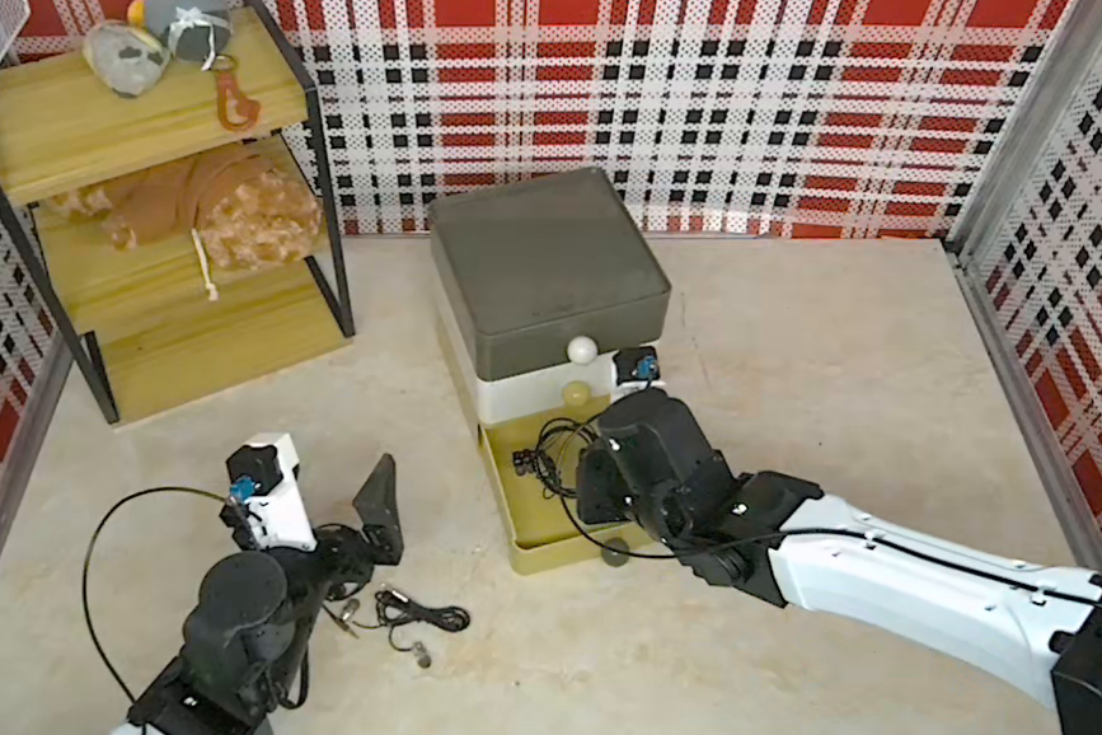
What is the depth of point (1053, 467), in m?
1.074
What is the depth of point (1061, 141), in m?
1.093
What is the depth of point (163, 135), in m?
0.856
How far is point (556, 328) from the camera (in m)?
0.897
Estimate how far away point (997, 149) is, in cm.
116.5
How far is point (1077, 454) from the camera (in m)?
1.066
